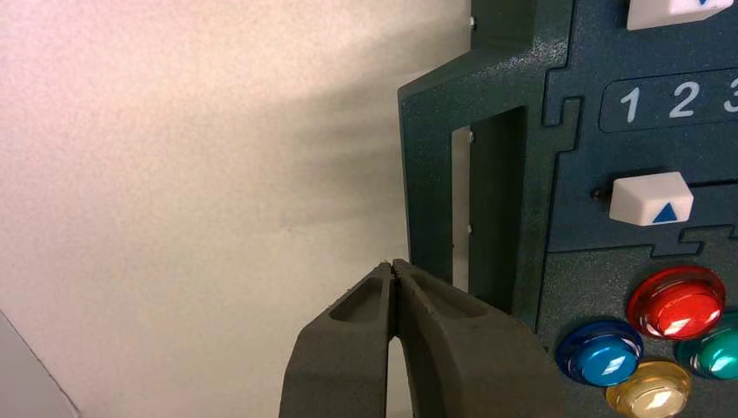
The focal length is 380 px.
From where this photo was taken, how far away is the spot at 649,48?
10.5 cm

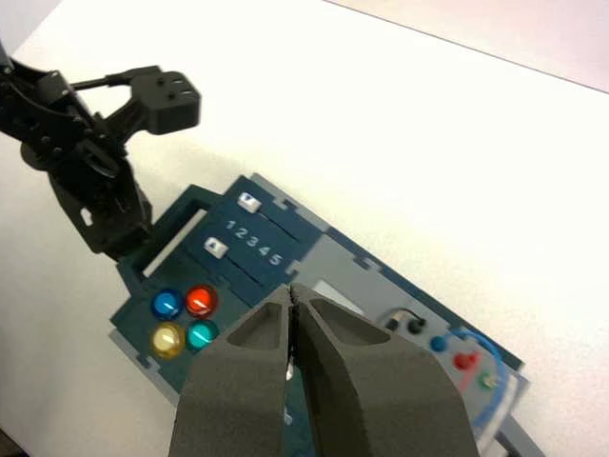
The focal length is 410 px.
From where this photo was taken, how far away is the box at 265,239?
38.7 cm

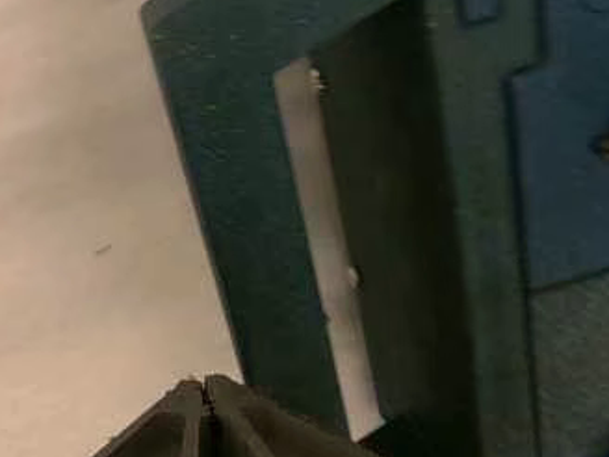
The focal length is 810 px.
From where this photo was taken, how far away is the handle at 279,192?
13.2 cm

